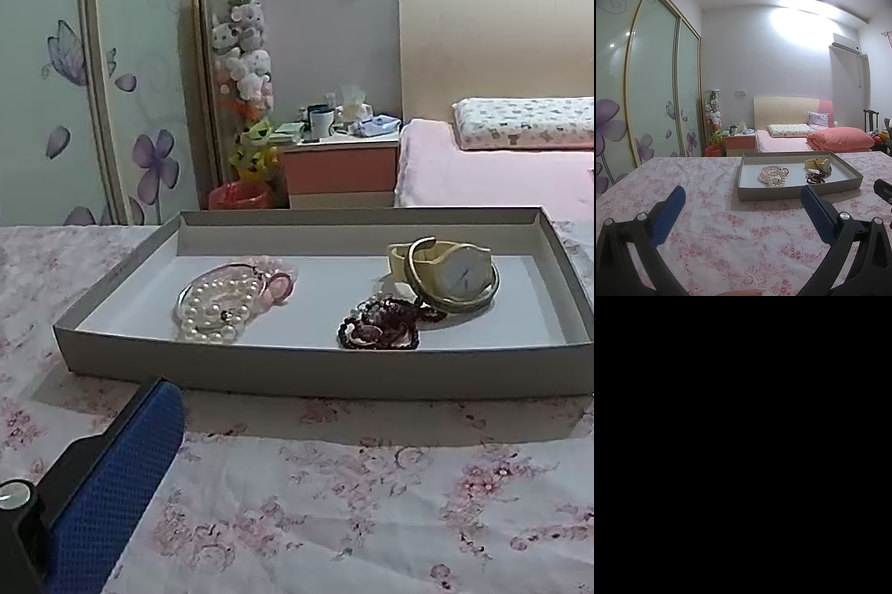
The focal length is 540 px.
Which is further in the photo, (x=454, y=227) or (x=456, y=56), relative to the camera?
(x=456, y=56)

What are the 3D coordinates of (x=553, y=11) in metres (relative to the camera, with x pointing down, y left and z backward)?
(-1.156, -1.014, -1.811)

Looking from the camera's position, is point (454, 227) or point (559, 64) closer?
point (454, 227)

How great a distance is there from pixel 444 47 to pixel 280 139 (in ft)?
2.544

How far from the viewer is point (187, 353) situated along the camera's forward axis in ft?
0.997

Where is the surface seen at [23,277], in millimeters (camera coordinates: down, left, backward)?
(-11, 276, -498)

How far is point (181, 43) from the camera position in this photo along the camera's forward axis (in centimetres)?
206.4

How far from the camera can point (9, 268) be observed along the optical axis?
1.711ft

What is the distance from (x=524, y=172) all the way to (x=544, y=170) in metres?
0.064

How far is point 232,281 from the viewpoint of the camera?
0.413m

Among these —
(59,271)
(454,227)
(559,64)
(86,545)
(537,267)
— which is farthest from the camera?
(559,64)

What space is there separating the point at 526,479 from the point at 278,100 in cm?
230.5

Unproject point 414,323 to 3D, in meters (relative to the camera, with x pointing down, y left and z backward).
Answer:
(0.017, -0.075, -0.344)

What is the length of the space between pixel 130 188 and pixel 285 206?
2.276 ft

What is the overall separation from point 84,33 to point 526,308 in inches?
63.47

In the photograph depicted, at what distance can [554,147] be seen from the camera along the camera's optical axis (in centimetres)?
166.4

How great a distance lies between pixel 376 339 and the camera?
336 millimetres

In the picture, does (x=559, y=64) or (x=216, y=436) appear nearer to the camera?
(x=216, y=436)

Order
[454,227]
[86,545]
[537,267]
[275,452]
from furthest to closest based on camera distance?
[454,227] → [537,267] → [275,452] → [86,545]

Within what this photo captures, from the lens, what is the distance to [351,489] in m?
0.238

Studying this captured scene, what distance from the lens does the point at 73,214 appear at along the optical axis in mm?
1537

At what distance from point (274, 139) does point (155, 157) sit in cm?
48.9

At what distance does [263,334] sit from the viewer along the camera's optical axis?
0.366m
